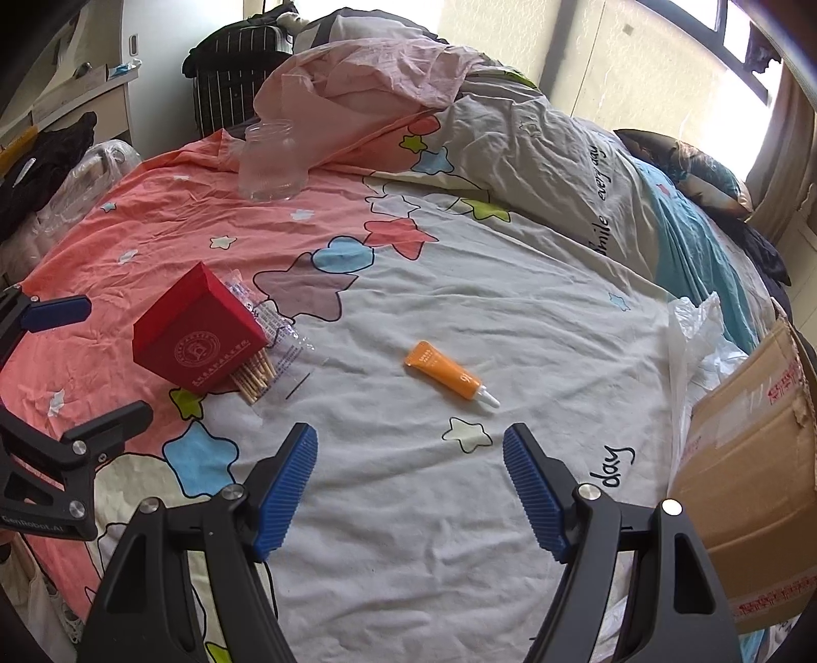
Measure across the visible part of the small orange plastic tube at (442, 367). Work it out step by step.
True size ≈ 6.8 cm
Endpoints: (411, 350), (492, 395)
Size in pixels = sqrt((492 - 411)^2 + (395 - 350)^2) = 93 px
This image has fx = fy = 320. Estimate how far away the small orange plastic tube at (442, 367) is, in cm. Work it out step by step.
Distance from the camera = focal length * true size / size in pixels = 320 * 6.8 / 93 = 23.4 cm
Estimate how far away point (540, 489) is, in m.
0.078
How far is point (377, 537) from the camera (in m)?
0.158
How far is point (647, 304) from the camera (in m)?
0.339
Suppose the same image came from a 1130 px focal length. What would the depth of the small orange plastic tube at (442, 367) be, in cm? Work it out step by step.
Distance from the camera = focal length * true size / size in pixels = 1130 * 6.8 / 93 = 82.6 cm
